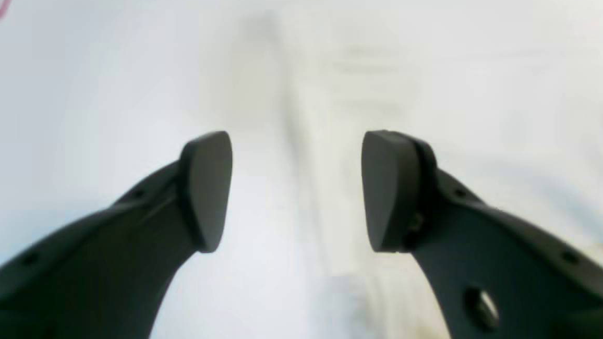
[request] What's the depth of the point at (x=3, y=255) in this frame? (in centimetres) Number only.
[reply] 18.1
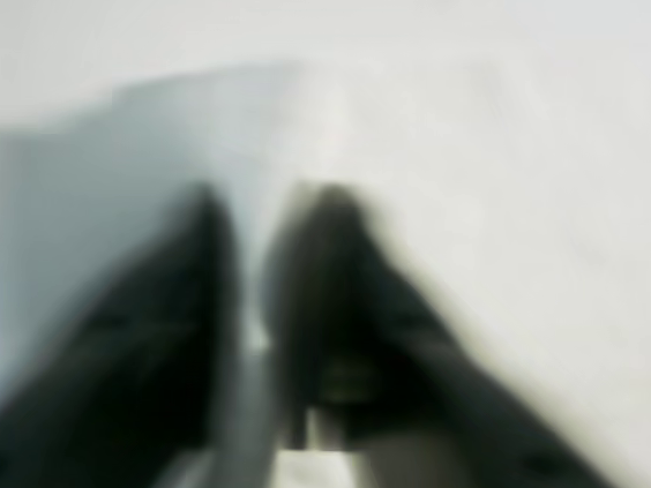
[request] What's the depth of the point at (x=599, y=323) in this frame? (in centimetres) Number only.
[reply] 15.6
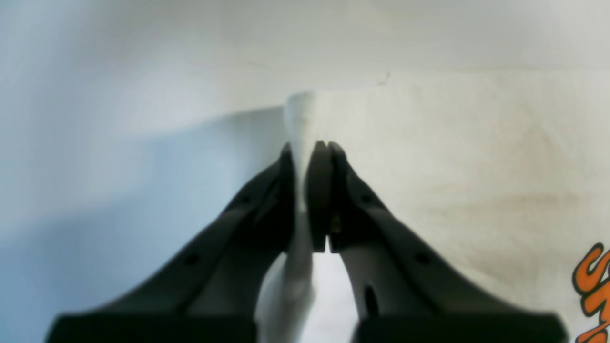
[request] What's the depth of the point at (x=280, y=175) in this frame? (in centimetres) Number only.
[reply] 9.8
